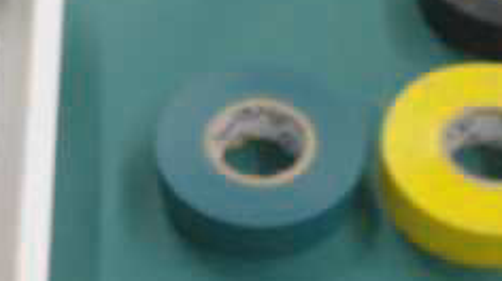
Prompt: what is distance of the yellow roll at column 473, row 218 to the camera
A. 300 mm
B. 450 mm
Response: B. 450 mm

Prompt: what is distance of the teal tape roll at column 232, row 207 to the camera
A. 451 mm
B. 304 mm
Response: A. 451 mm

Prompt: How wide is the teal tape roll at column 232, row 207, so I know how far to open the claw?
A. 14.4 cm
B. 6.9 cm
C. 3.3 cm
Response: B. 6.9 cm

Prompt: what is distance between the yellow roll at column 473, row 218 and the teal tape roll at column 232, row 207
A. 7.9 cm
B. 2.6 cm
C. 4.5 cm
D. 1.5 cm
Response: A. 7.9 cm

